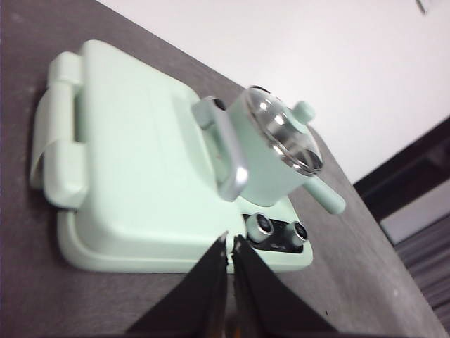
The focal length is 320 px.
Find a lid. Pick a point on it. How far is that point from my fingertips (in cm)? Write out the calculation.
Where the fingertips would meet: at (232, 246), depth ≈ 12.3 cm
Lid: at (282, 124), depth ≈ 42.9 cm
Forward = object depth - fingertip depth = 42.9 - 12.3 = 30.6 cm
Right of the fingertips ≈ 6.9 cm
Down from the fingertips ≈ -8.9 cm
Distance = sqrt(forward^2 + right^2 + down^2) = sqrt(30.6^2 + 6.9^2 + (-8.9)^2) = 32.6 cm
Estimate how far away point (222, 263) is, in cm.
9.9
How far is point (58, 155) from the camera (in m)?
0.249
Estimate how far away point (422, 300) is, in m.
0.831
